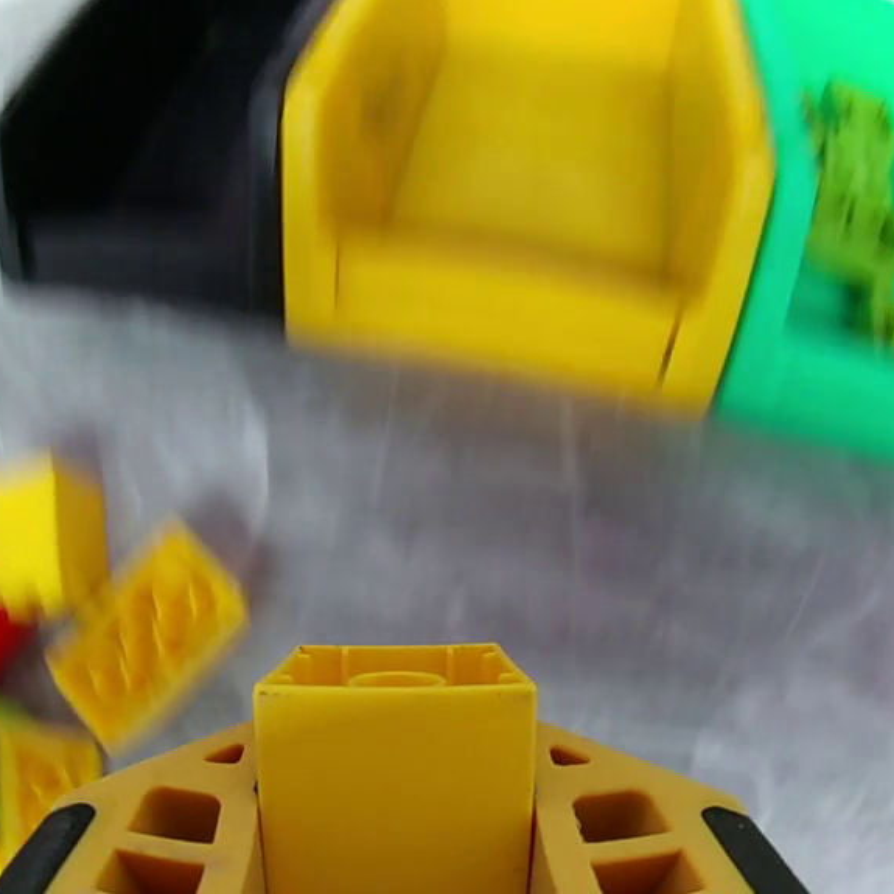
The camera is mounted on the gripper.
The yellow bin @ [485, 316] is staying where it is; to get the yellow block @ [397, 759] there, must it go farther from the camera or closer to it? farther
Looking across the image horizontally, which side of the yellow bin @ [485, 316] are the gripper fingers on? left
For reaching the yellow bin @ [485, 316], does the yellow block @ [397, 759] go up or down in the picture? up
